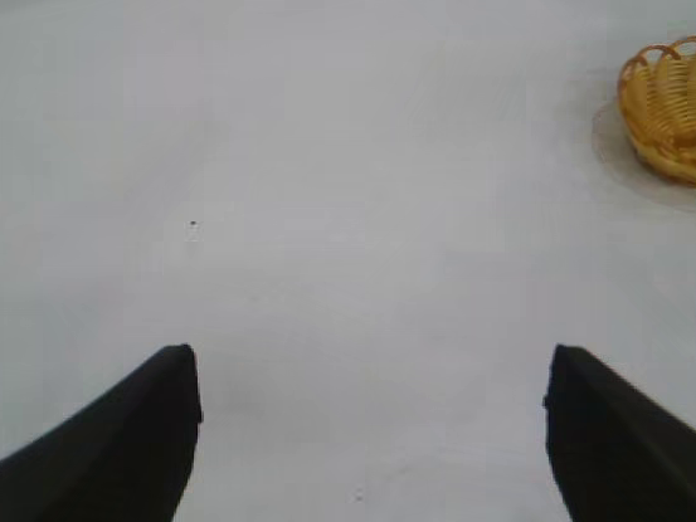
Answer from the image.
### Is the separation between the surface at <179, 222> and the camera under 24 cm? (yes/no)
No

### how far between the surface at <285, 443> and the surface at <387, 395>
(Unit: cm)
6

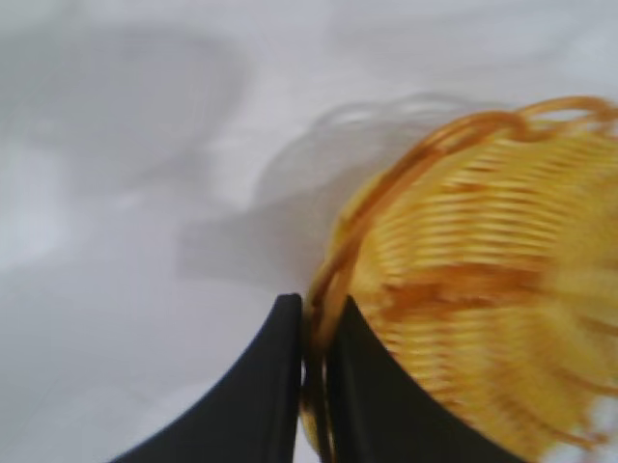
### Is the separation between the surface at <170, 353> and the camera under 10 cm? (yes/no)
No

### how far between the surface at <71, 261> and the surface at <11, 134>
(Unit: cm)
5

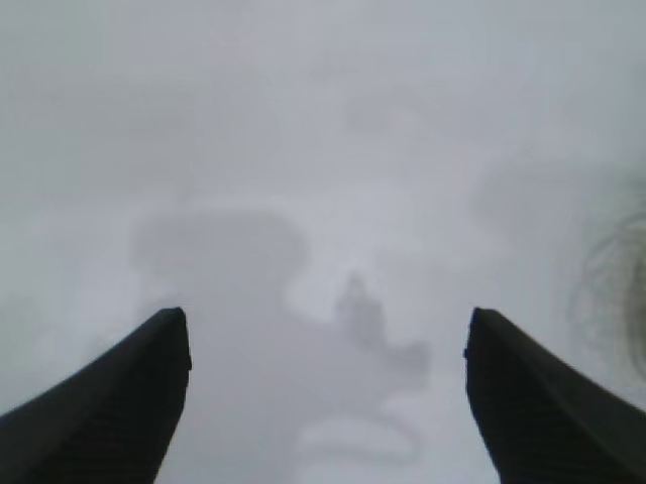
### Is the separation between the surface at <423, 307> and the camera under 40 cm? (yes/no)
Yes

### how far between the surface at <48, 331> and the surface at <541, 233>
(Unit: cm)
26

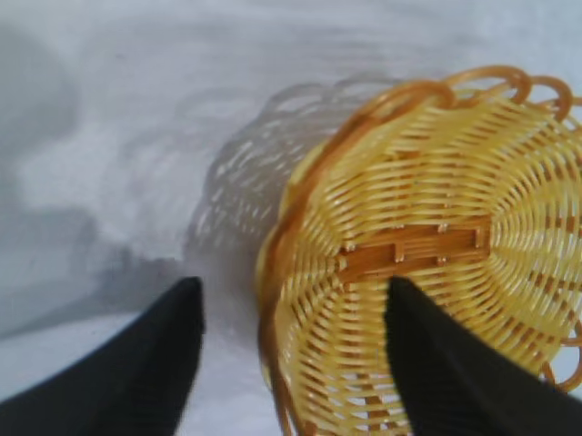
### Is the separation between the surface at <165, 381> and the camera under 20 cm? (yes/no)
Yes

### how far between the surface at <163, 184> and the surface at <535, 377>
(Unit: cm)
11

